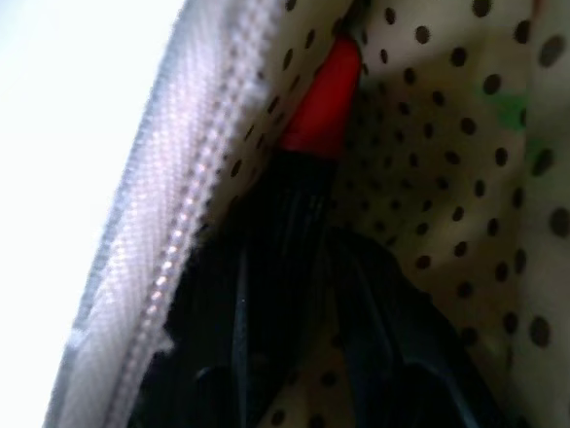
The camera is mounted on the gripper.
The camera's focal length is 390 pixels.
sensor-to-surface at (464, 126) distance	8.8cm.
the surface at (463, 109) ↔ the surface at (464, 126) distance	0.4cm.
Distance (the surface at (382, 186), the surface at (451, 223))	2.4cm.
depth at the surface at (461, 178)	9.0cm.
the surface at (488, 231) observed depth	8.1cm.
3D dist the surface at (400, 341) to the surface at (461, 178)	4.6cm.
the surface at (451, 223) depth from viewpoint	9.0cm.
